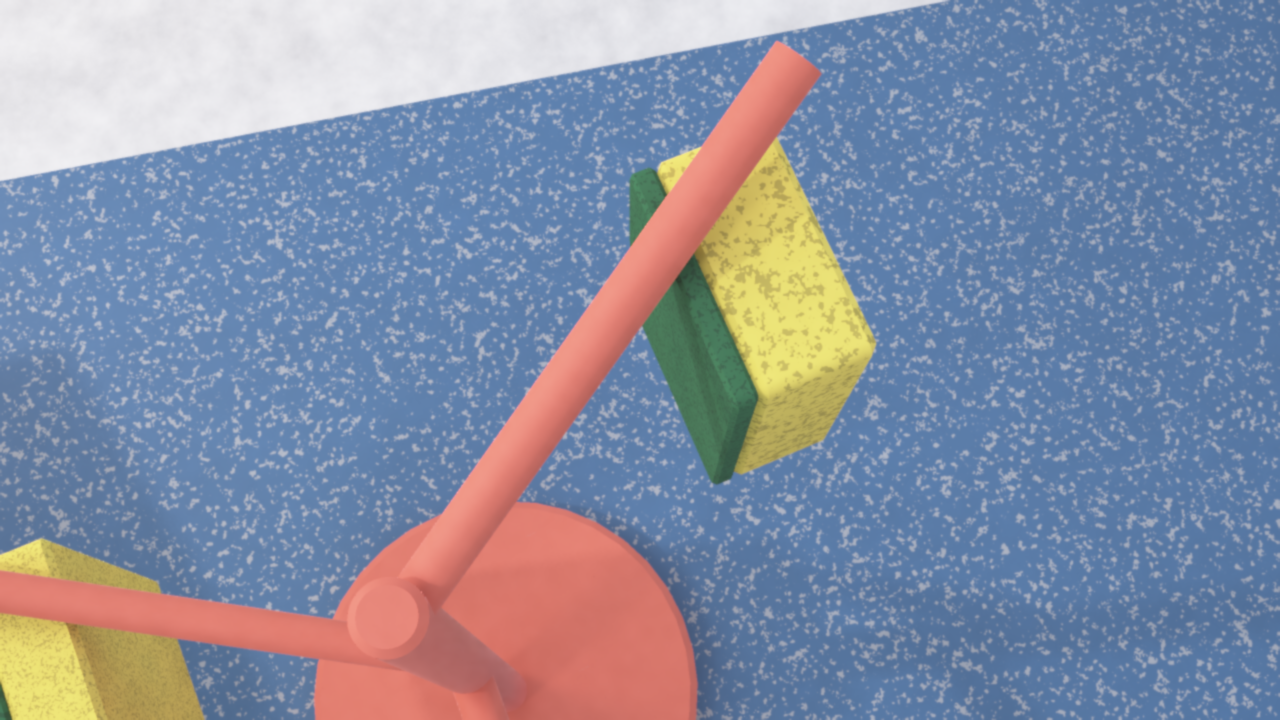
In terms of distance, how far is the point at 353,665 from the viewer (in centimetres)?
60.2

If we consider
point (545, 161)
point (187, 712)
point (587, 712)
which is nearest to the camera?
point (187, 712)

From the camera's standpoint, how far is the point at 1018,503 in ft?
2.08

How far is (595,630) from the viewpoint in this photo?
23.85 inches

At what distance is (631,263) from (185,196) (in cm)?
41.8

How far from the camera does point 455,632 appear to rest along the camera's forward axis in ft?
1.18

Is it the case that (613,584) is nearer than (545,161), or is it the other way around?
(613,584)

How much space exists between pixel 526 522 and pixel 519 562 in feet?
0.06

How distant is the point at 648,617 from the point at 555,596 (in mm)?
39

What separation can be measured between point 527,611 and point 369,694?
0.07 m

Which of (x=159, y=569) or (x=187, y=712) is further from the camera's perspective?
(x=159, y=569)

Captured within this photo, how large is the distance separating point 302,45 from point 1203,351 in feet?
3.08

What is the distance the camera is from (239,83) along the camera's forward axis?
1.34 metres

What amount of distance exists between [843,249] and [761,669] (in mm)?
189

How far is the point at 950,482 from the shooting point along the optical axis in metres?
0.64

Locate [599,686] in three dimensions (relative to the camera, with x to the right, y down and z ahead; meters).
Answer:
(-0.016, 0.132, 0.600)

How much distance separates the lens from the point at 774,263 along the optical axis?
0.32 m

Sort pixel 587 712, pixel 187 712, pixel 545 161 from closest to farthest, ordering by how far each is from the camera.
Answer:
1. pixel 187 712
2. pixel 587 712
3. pixel 545 161

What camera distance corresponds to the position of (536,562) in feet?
2.01

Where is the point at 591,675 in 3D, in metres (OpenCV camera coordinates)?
(-0.020, 0.128, 0.601)

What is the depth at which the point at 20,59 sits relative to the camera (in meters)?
1.35

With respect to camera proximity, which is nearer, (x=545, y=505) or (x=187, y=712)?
(x=187, y=712)

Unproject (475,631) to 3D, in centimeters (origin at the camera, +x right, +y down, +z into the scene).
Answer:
(-6.7, 11.1, 60.6)
